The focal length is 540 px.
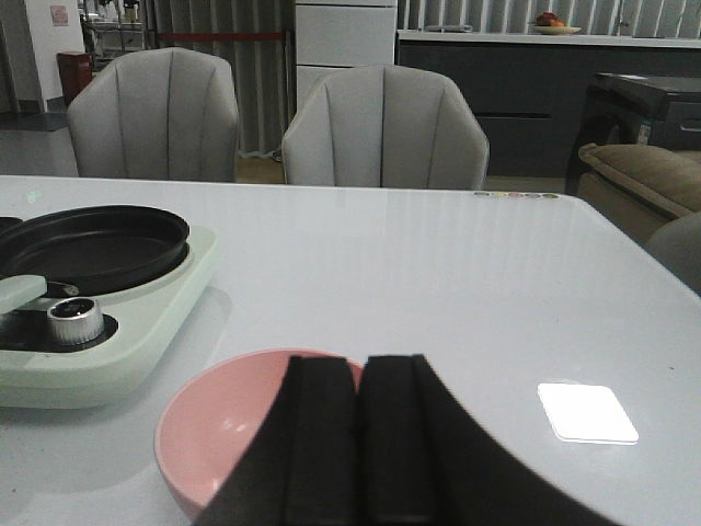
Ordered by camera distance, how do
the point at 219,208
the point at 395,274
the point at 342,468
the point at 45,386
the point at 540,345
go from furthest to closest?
the point at 219,208, the point at 395,274, the point at 540,345, the point at 45,386, the point at 342,468

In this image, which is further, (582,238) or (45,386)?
(582,238)

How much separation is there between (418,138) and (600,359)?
3.031 ft

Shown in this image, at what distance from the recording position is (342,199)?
0.86 metres

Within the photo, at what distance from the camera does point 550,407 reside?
16.27 inches

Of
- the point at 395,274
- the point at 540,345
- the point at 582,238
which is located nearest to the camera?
the point at 540,345

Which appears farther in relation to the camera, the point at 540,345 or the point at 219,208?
the point at 219,208

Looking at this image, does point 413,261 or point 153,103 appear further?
point 153,103

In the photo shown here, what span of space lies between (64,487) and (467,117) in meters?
1.13

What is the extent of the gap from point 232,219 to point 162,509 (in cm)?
48.7

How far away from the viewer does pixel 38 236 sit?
20.36 inches

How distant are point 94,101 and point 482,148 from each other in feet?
3.54

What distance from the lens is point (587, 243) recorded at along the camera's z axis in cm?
72.4

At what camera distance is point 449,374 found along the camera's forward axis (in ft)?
1.47

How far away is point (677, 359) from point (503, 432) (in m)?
0.20

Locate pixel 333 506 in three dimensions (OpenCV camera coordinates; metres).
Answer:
(-0.002, 0.034, 0.072)

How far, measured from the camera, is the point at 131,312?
40.6 centimetres

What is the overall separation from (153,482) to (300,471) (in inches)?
11.94

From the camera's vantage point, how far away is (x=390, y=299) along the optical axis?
0.56m

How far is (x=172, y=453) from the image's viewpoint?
29.6 centimetres

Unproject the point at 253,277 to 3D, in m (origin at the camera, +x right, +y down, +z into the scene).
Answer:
(-0.104, 0.031, 0.596)

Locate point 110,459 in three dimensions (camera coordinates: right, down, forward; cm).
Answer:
(-15.3, 13.5, 35.2)

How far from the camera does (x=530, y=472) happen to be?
0.08 metres
